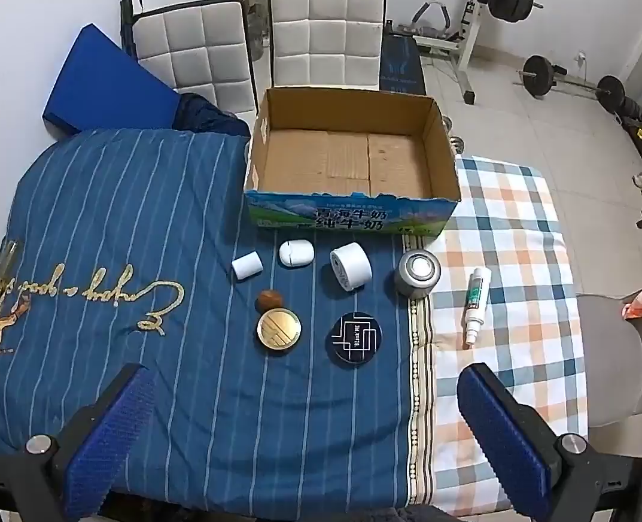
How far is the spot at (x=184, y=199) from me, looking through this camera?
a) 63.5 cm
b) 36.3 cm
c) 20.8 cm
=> a)
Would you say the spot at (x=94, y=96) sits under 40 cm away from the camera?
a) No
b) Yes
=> a)
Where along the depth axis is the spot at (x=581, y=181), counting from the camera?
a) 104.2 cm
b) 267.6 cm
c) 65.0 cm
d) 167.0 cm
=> d)
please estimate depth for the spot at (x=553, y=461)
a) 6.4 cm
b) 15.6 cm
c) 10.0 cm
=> a)
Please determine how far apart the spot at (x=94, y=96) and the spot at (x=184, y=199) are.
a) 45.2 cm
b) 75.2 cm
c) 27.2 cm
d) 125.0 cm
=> a)
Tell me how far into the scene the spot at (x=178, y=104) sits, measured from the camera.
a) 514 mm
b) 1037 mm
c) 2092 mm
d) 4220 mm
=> b)
